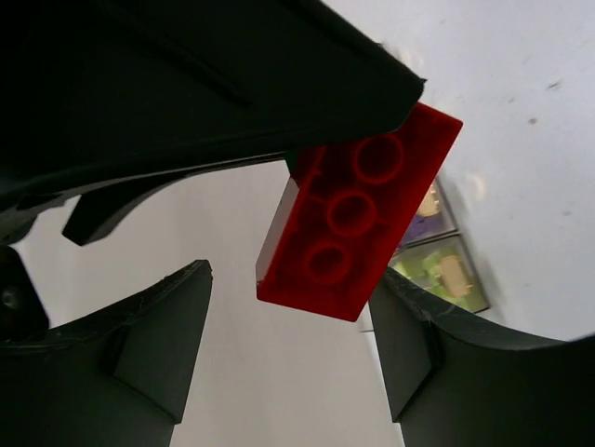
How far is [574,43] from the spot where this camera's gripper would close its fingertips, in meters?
0.232

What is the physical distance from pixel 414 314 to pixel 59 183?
8.2 centimetres

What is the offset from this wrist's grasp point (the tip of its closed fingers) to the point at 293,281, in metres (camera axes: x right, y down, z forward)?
(0.004, -0.002, -0.049)

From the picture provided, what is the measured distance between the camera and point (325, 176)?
3.53 inches

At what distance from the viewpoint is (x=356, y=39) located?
0.071 m

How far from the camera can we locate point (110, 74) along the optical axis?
2.80 inches

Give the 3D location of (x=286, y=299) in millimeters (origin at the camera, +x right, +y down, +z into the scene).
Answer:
(-4, 20, 102)

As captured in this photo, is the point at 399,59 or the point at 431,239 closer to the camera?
the point at 431,239

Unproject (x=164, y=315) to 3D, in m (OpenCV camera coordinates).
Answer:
(-0.038, 0.024, 0.101)

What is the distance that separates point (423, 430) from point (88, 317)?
0.085 m

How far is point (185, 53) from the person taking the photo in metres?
0.070

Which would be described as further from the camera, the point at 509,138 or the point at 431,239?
the point at 431,239

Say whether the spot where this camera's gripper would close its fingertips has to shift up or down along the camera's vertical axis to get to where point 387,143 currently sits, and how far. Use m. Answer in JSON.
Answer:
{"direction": "up", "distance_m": 0.037}

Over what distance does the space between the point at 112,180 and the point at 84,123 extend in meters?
0.012

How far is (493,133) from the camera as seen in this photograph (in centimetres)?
29.9

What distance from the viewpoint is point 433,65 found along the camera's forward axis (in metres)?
0.347

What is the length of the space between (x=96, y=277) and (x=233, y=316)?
24.4cm

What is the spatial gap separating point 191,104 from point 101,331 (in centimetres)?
5.2

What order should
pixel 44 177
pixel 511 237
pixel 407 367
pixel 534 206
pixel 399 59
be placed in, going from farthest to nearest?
pixel 399 59, pixel 511 237, pixel 534 206, pixel 407 367, pixel 44 177

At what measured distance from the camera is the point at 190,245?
670 millimetres

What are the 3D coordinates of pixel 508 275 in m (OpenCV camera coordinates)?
(0.183, 0.041, 0.317)

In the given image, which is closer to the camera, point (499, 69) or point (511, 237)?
point (499, 69)

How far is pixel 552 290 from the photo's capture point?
0.911 ft

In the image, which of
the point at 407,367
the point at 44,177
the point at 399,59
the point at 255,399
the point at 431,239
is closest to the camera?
the point at 44,177

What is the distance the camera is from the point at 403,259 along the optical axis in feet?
1.417

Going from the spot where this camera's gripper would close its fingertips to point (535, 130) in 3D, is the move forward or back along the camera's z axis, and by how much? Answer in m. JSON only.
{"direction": "forward", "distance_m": 0.111}
